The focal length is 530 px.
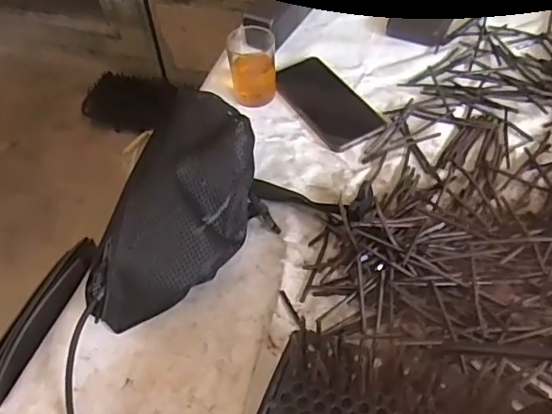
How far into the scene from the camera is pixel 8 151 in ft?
5.063

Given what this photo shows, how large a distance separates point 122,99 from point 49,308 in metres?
1.162

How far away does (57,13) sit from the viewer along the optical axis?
1.750 metres

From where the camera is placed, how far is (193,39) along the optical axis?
1.468m

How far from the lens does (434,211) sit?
0.546 m

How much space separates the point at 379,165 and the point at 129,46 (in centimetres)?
122.5

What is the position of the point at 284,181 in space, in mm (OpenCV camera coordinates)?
(10, -29, 588)

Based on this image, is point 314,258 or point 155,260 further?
point 314,258

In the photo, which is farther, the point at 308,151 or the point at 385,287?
the point at 308,151

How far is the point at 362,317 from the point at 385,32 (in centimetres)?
46.1

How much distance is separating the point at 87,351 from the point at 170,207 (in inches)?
5.83

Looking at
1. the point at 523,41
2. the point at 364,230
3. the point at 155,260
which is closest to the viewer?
the point at 155,260

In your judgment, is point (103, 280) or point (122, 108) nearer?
point (103, 280)

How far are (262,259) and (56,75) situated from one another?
4.356 ft

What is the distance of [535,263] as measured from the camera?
0.491 meters

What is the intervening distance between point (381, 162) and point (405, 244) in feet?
0.421

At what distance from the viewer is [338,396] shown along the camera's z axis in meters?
0.359

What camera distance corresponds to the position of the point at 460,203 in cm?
55.3

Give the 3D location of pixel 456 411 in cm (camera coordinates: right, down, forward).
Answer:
(11.8, 13.4, 34.5)

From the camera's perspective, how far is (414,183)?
563 millimetres

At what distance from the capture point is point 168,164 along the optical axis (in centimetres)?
47.7

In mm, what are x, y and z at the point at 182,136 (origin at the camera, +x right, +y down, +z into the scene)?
(-86, -64, 486)

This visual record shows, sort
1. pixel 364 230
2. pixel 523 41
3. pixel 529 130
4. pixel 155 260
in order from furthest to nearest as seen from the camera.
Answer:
1. pixel 523 41
2. pixel 529 130
3. pixel 364 230
4. pixel 155 260
